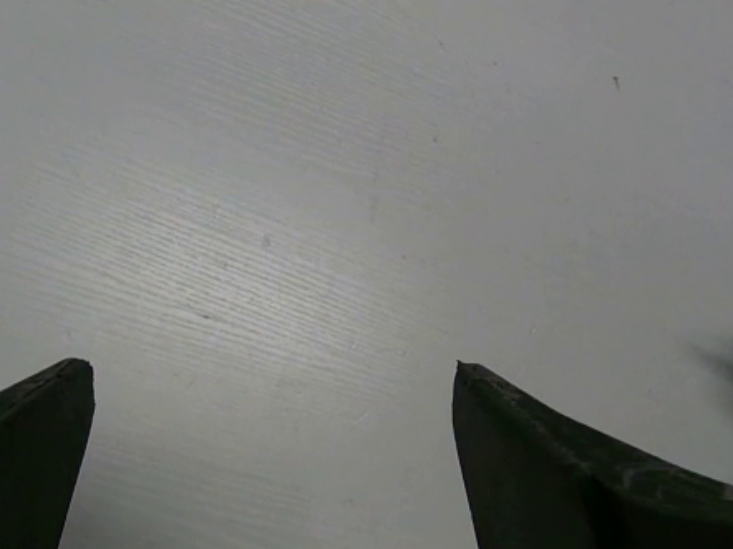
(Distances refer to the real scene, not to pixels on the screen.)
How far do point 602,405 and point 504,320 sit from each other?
8.3 cm

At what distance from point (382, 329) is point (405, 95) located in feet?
0.45

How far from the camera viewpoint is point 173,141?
335mm

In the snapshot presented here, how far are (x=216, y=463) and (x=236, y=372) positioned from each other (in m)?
0.05

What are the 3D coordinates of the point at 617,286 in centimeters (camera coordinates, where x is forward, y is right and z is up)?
(42.4, 15.5, -0.8)

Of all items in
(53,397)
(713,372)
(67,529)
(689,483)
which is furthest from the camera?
(713,372)

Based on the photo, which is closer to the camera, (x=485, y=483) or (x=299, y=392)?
(x=485, y=483)

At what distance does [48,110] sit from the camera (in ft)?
1.03

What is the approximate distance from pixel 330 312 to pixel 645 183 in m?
0.23

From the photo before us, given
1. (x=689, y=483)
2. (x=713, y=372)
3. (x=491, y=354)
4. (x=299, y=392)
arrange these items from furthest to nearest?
1. (x=713, y=372)
2. (x=491, y=354)
3. (x=299, y=392)
4. (x=689, y=483)

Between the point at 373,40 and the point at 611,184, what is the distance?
17.6cm

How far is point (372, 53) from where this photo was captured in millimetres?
384

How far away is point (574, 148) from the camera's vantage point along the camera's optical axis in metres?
0.43

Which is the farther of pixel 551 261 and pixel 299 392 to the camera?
pixel 551 261

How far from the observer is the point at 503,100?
412 mm

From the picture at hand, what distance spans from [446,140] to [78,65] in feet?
0.68

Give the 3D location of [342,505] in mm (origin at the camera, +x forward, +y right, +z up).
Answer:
(339, -13, -122)

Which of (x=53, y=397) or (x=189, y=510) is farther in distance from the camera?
(x=189, y=510)

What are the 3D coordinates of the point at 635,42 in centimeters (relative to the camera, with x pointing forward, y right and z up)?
(45.7, 17.6, 15.3)

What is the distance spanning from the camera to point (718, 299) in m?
0.45

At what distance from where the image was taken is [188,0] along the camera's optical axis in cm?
34.8

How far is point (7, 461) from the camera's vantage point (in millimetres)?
99

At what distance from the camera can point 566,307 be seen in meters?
0.41
